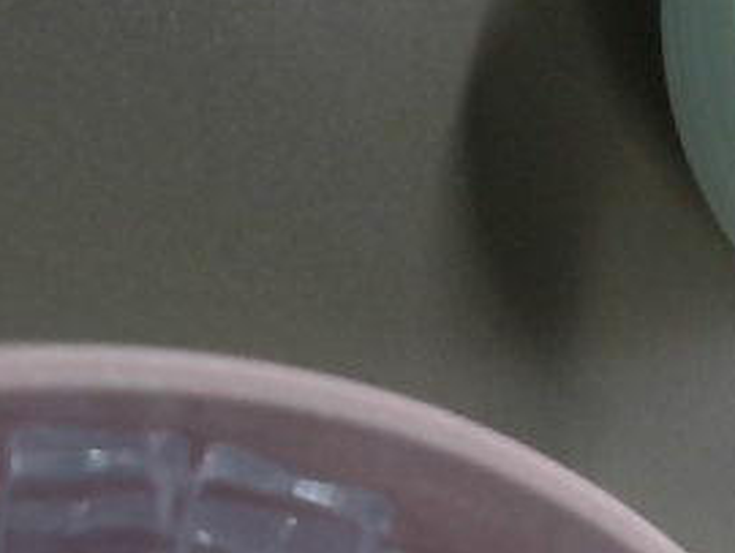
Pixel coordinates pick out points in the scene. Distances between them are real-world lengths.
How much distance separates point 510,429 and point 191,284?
0.062 metres

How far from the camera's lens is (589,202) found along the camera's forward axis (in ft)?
0.741

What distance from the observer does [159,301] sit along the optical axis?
20.1 cm

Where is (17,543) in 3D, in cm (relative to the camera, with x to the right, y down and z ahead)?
(-4.2, 3.2, 15.1)

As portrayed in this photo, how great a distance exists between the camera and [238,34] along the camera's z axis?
0.205m

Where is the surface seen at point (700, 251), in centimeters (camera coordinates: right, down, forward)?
(6.3, -0.5, 23.4)

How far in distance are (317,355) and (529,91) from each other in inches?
2.34

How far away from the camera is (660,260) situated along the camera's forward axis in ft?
0.758

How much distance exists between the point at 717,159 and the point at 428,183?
0.051 metres

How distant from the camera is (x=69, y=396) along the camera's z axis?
0.152 metres

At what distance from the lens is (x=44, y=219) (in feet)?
0.643

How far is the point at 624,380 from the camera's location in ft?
0.751

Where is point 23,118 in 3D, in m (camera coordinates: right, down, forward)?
(-0.051, -0.023, 0.195)

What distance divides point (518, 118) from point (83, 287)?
79mm

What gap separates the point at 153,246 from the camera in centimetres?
20.1

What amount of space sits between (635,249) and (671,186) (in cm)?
1.4

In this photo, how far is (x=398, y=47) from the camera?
0.214m

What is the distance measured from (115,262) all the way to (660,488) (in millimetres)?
108
